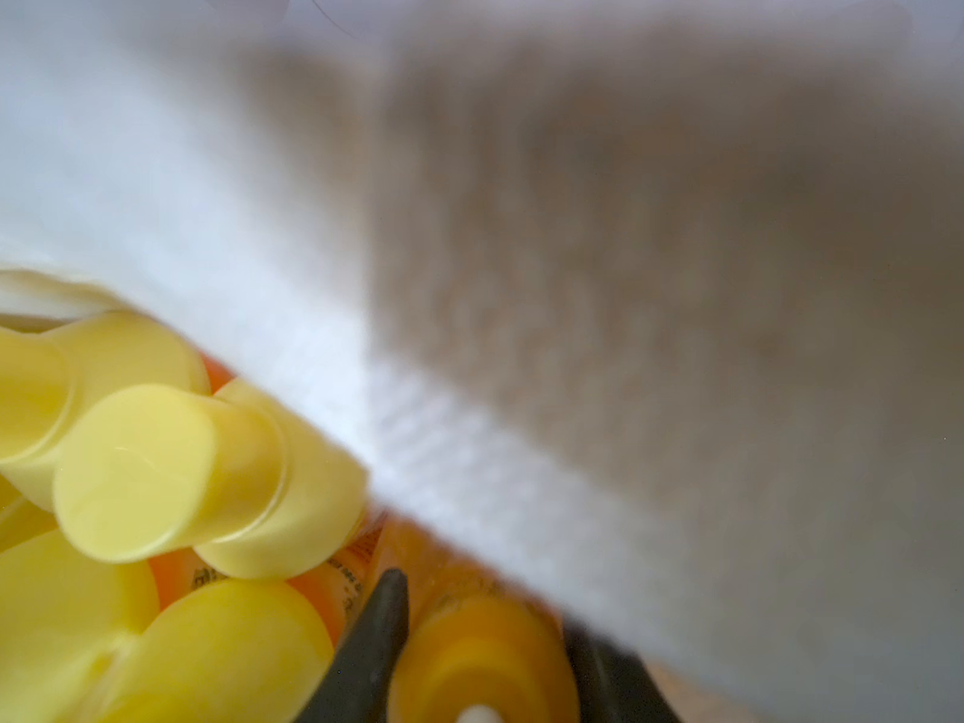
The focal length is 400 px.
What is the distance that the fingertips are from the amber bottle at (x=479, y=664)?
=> 3.1 cm
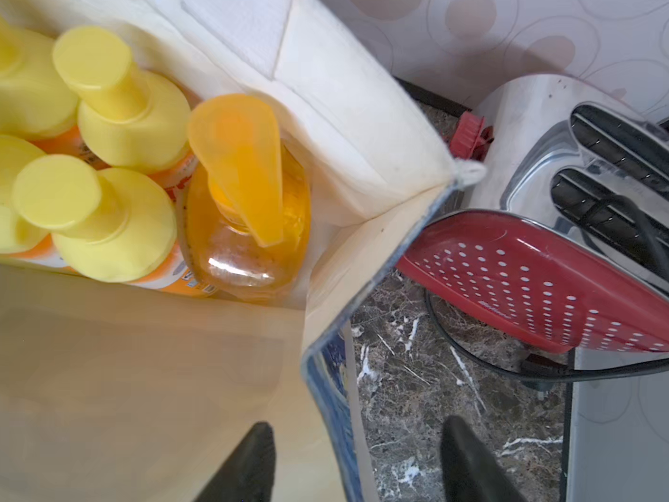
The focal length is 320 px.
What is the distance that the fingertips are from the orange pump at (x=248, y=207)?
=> 7.7 cm
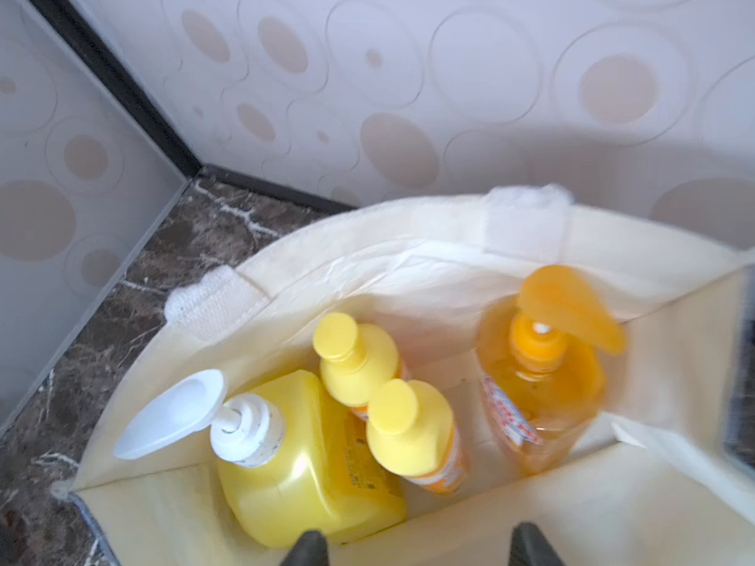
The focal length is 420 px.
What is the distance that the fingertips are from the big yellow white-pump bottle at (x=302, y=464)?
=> 15.8 cm
